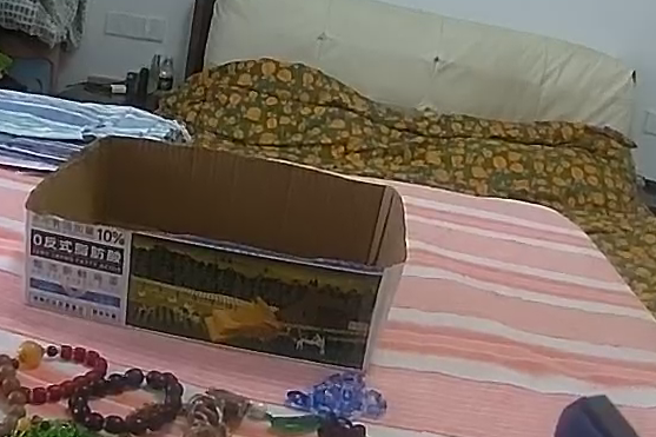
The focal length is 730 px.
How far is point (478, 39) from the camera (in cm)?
260.2
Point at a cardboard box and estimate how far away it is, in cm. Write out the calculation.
Location: (204, 244)
Opposite edges: (26, 211), (396, 280)
Apparent size = sqrt((396 - 26)^2 + (280 - 211)^2) = 376 px
Actual size: about 28.1 cm
Distance = focal length * actual size / apparent size = 730 * 28.1 / 376 = 54.6 cm
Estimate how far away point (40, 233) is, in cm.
53.7
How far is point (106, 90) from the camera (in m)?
2.936
